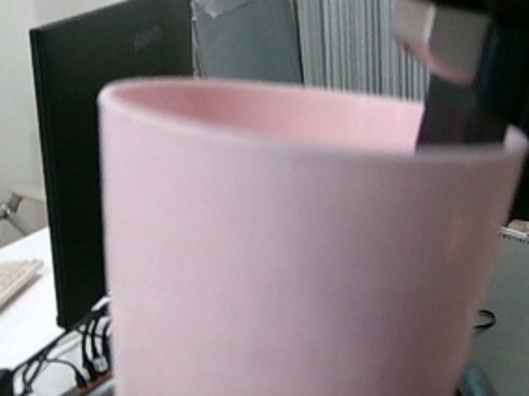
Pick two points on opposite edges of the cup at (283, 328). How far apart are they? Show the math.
Physical span ≈ 6.1 cm
Edges: (112, 328), (472, 328)
Span in the image = 472 − 112 = 360 px
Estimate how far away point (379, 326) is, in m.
0.109
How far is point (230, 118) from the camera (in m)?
0.165
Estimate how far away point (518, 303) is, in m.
1.023
